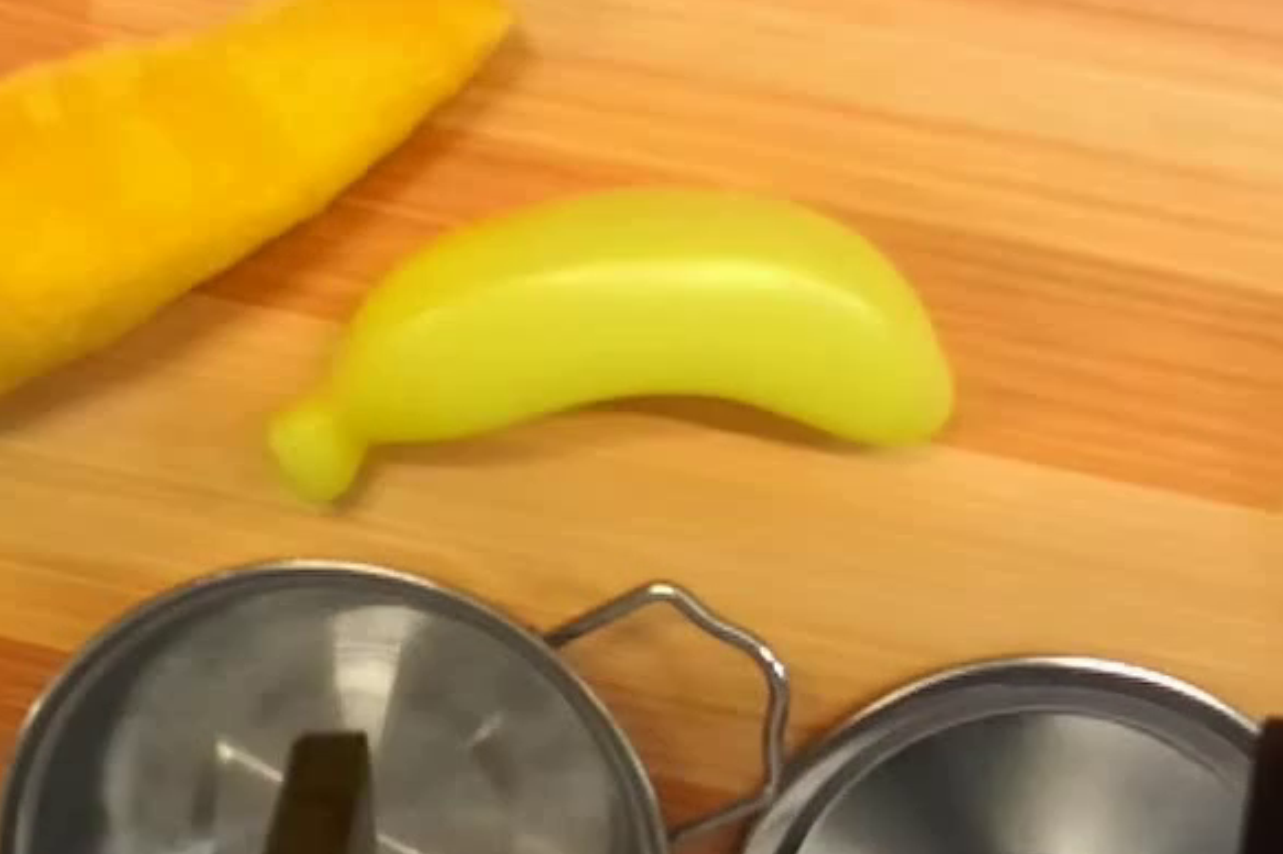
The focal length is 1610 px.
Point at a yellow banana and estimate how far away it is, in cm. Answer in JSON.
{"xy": [632, 320], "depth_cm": 22.4}
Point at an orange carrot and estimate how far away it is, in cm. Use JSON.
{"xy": [126, 188], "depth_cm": 21.8}
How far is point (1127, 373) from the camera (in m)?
0.239
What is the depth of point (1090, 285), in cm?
23.7
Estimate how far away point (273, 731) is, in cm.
25.5
